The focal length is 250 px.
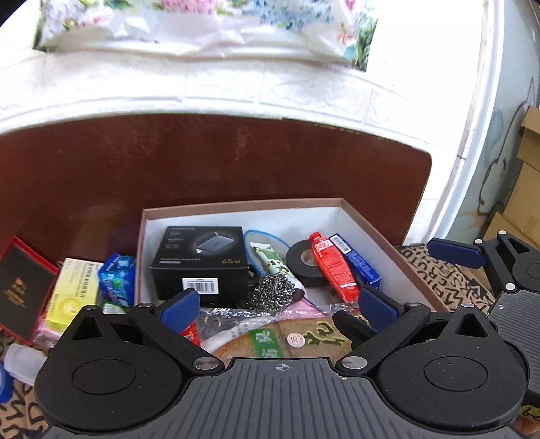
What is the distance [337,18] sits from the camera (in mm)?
219

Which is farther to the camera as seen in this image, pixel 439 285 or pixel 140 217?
pixel 439 285

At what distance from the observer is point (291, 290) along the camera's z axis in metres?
0.266

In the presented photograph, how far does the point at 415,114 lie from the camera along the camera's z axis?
1.440 ft

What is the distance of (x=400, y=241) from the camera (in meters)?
0.562

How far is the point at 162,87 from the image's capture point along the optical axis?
25.3 cm

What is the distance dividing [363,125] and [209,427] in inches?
18.11

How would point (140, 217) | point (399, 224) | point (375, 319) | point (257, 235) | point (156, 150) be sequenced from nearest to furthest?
point (375, 319), point (156, 150), point (140, 217), point (257, 235), point (399, 224)

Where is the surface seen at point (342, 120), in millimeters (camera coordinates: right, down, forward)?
(104, -182, 385)

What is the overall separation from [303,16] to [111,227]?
0.372 meters

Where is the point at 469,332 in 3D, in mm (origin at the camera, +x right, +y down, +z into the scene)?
(78, 43, 76)

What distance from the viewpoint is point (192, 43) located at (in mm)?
218

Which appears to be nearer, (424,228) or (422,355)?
(422,355)

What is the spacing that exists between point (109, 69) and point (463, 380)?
0.384m

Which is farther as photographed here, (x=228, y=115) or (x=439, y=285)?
(x=439, y=285)

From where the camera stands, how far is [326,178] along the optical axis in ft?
1.265

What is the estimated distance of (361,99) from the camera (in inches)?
14.73

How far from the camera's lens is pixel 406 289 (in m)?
0.285

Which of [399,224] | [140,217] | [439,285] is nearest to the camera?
[140,217]

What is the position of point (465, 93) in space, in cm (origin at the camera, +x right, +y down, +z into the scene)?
(49.4, -36.6, 46.3)

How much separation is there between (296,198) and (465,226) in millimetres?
837

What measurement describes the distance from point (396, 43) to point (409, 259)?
45.1cm

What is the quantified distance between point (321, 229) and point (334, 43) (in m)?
0.288
